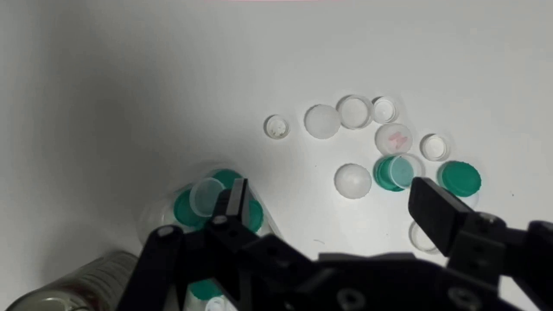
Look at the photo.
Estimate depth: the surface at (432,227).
13.9 centimeters
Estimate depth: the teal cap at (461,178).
33.9 centimeters
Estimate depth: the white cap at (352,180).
33.5 centimeters
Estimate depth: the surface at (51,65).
33.6 centimeters
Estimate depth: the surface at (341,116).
34.6 centimeters
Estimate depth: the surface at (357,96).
34.8 centimeters
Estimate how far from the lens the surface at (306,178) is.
34.1 centimeters
